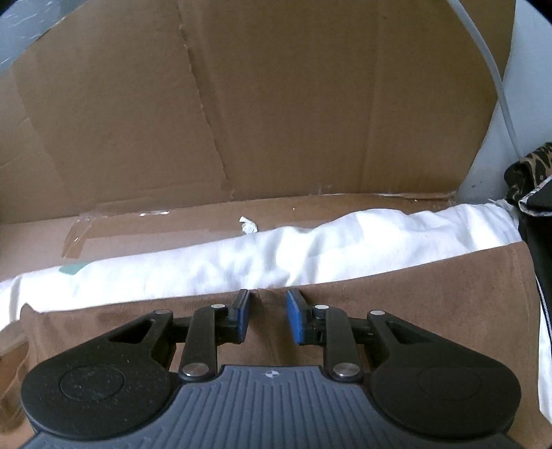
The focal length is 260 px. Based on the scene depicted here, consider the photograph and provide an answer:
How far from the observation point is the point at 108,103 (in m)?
0.157

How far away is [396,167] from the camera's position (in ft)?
0.646

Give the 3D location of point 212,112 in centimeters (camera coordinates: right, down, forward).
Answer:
(-4.6, -9.0, 16.9)

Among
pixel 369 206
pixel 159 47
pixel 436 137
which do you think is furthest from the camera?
pixel 369 206

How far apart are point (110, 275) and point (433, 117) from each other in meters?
0.288

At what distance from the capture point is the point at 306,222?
0.206m

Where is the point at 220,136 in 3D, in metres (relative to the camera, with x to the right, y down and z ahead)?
(-0.042, -0.076, 0.186)

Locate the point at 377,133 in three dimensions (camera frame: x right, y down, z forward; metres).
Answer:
(0.078, -0.077, 0.173)

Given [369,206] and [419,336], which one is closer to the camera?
[419,336]

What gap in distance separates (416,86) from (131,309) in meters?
0.250

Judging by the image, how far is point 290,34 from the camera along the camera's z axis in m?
0.120

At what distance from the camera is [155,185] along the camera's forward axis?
22.4 cm

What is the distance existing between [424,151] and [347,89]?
0.287 ft

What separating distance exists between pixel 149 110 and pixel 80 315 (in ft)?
0.547

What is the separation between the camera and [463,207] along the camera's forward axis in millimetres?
181

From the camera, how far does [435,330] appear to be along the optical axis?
0.397ft

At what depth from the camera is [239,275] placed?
0.167 metres

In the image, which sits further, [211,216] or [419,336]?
[211,216]

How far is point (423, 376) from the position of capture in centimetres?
4.8

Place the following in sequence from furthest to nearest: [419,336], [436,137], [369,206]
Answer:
[369,206] → [436,137] → [419,336]

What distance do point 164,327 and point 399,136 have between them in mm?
198

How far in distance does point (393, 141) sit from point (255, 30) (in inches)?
5.14

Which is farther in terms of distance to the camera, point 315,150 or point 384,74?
point 315,150
